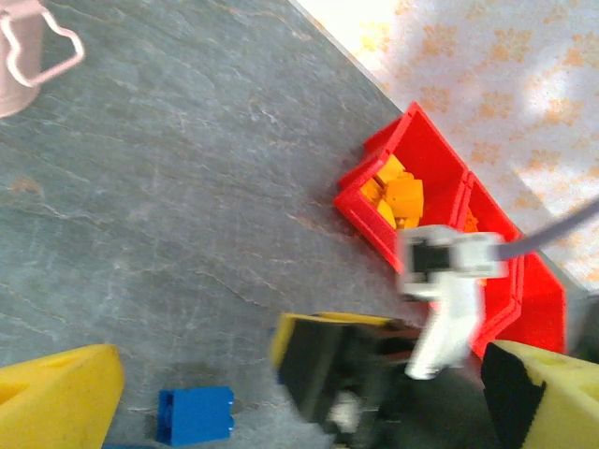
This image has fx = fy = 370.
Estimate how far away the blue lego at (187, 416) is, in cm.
24.2
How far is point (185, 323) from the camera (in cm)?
28.0
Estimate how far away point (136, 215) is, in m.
0.286
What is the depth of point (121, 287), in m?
0.262
